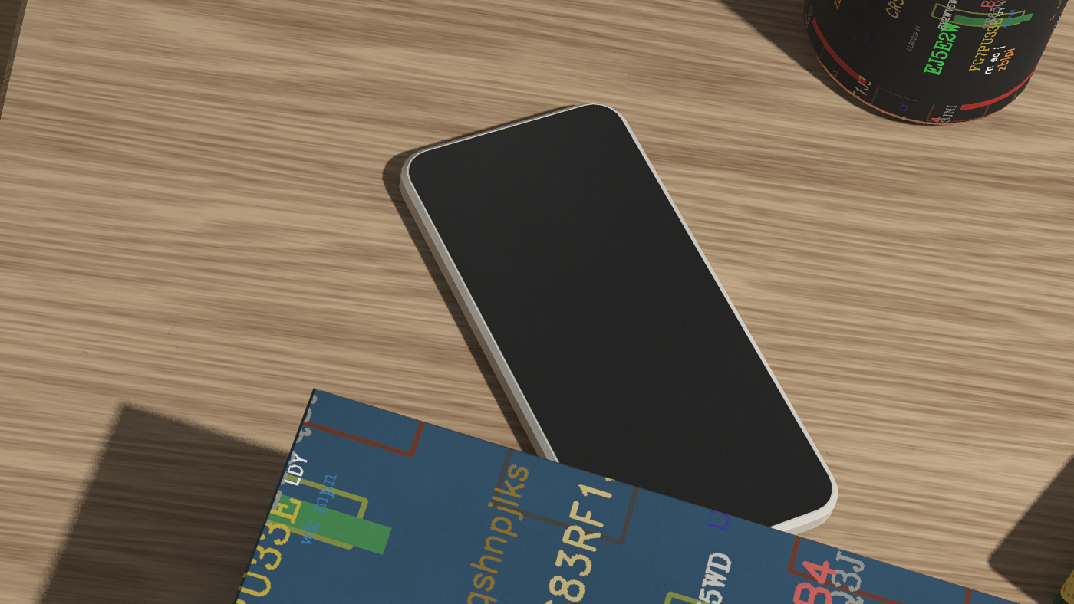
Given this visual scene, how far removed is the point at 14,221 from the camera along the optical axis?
74.7 centimetres

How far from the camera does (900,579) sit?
65.5 cm

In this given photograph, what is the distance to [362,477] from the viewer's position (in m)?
0.648

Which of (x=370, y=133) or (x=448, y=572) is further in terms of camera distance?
(x=370, y=133)

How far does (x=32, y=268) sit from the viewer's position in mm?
740

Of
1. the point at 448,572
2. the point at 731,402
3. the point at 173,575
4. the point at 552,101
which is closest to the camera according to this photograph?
the point at 448,572

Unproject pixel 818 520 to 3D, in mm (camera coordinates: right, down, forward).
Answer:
(76, 59, 726)

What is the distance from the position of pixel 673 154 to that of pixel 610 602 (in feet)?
0.639

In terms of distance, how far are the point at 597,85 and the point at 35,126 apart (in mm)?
166

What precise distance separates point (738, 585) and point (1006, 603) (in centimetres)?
6.7

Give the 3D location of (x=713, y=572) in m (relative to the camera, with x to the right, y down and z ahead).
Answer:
(0.043, 0.065, 0.648)

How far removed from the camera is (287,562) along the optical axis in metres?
0.632

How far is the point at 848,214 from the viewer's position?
2.600 ft

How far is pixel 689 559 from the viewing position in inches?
25.56

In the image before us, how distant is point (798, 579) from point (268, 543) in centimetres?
12.8

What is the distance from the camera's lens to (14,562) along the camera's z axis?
69.0cm

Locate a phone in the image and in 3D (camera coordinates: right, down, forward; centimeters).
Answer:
[611,318], at (2.1, 0.5, 74.9)

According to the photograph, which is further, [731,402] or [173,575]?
[731,402]
